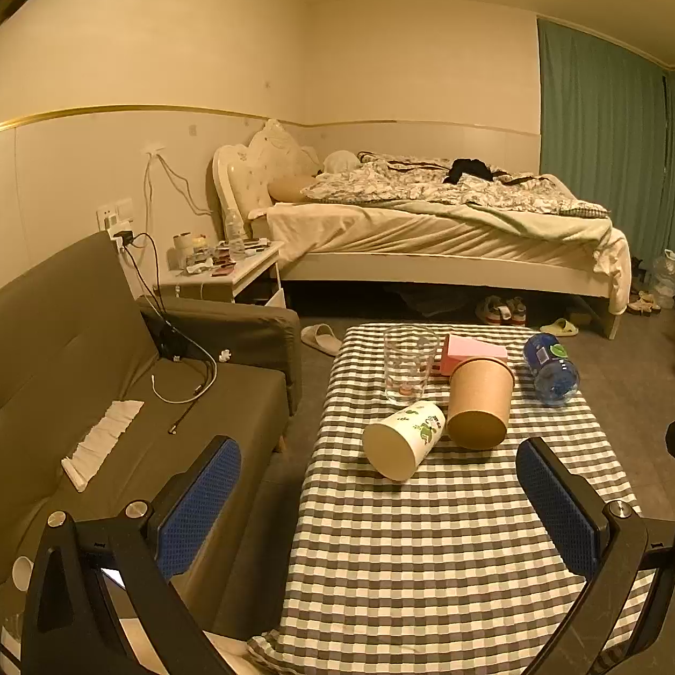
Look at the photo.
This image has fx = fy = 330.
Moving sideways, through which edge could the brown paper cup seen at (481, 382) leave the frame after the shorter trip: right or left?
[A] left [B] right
B
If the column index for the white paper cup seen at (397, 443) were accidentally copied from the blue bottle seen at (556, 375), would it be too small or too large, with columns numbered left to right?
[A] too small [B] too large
B
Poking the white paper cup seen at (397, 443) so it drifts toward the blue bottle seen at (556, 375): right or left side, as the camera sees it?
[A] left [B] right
A
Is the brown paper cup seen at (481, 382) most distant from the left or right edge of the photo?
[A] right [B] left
B
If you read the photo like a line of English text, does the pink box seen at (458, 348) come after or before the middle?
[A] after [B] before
A
